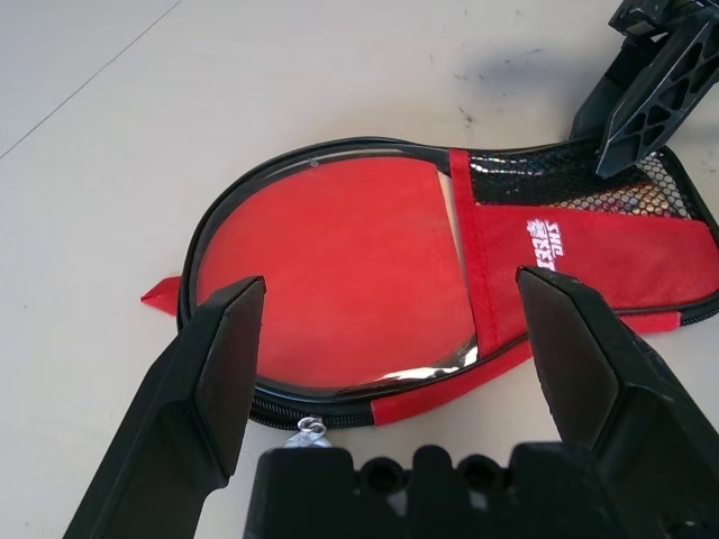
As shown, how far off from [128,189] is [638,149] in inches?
13.71

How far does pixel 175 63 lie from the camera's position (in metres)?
0.431

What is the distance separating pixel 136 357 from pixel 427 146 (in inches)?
8.78

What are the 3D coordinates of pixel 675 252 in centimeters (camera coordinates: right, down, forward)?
(16.9, -1.1, 23.7)

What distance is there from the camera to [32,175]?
35.6 centimetres

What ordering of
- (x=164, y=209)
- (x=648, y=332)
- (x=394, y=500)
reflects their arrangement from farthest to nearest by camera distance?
(x=164, y=209) → (x=648, y=332) → (x=394, y=500)

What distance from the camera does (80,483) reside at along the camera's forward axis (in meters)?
0.217

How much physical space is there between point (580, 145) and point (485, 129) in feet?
0.235

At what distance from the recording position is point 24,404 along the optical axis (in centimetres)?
24.4

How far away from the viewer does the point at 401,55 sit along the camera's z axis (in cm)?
40.0

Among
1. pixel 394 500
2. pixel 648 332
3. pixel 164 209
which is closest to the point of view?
pixel 394 500

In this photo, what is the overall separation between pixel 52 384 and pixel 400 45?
38.1cm

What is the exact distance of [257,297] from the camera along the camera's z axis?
0.122 metres

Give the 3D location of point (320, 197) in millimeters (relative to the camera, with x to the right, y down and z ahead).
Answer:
(-25, -48, 283)

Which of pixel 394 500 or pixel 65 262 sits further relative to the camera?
pixel 65 262

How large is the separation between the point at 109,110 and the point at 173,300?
235 millimetres

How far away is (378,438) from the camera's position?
216mm

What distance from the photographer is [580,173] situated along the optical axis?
0.909ft

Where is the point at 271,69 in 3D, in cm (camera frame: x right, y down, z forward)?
(-8.2, -18.7, 40.7)

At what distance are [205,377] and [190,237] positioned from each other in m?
0.237

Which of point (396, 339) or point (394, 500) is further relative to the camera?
point (396, 339)

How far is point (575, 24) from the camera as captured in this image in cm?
40.2

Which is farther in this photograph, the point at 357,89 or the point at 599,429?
the point at 357,89
